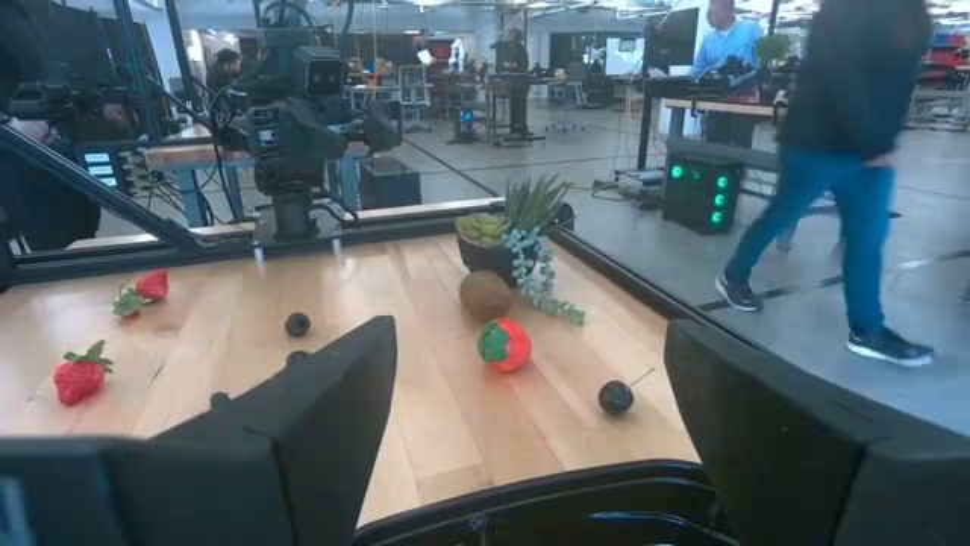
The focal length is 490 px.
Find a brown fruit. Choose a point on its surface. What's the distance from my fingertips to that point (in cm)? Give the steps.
Where the fingertips would meet: at (530, 353), depth ~ 10.9 cm
Brown fruit: at (487, 293), depth ~ 49.0 cm
Forward = object depth - fingertip depth = 49.0 - 10.9 = 38.1 cm
Right of the fingertips ~ -0.6 cm
Down from the fingertips ~ 0.5 cm
Distance = sqrt(forward**2 + right**2 + down**2) = sqrt(38.1**2 + (-0.6)**2 + 0.5**2) = 38.1 cm
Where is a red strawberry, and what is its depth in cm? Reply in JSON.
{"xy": [153, 282], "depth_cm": 55.4}
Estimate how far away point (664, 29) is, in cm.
327.0
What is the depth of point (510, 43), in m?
4.19
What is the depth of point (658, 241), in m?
3.11
